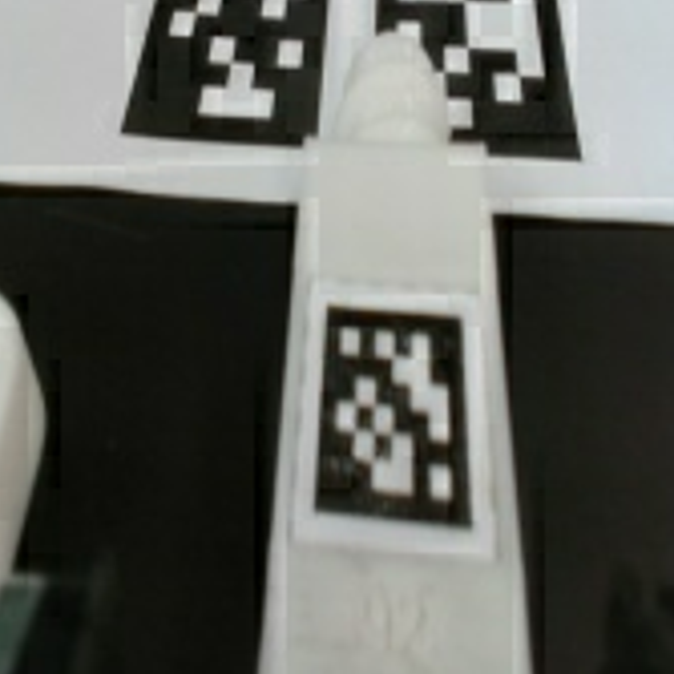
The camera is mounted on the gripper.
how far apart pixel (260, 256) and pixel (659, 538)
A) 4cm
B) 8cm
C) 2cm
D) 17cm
B
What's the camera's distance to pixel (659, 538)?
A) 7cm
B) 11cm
B
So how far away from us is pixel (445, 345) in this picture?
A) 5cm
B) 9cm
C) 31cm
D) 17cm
B
